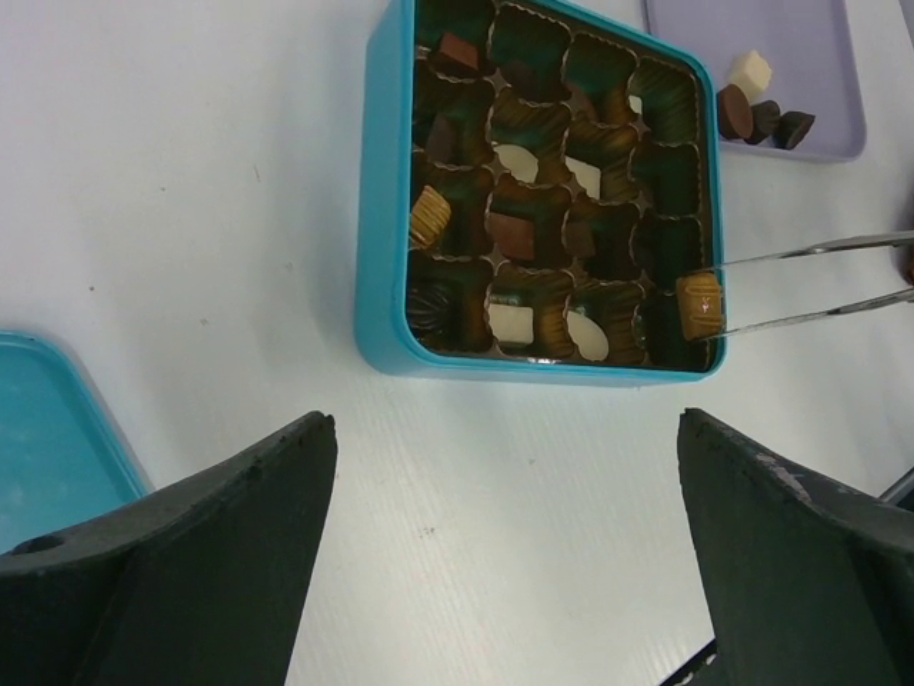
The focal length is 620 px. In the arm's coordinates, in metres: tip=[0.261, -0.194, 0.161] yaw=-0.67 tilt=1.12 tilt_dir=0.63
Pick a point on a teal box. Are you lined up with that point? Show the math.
Teal box: at (563, 60)
Where the gripper would land if it went straight down: (348, 438)
Error right in the image ≈ 0.089 m
Error up in the image ≈ 0.188 m
Image right, in the arm's axes = (cos(yaw), sin(yaw)) = (cos(-0.67), sin(-0.67)) = (0.784, -0.621)
Image up, in the arm's axes = (-sin(yaw), cos(yaw)) = (0.621, 0.784)
Move = error right · image right + error up · image up = 0.089 · (0.784, -0.621) + 0.188 · (0.621, 0.784) = (0.187, 0.092) m
Goal = tip + move = (0.261, -0.194) + (0.187, 0.092) = (0.448, -0.102) m
Length of the move = √(0.187² + 0.092²) = 0.208 m
Lined up (within 0.02 m)? 0.208 ≥ 0.02, so no
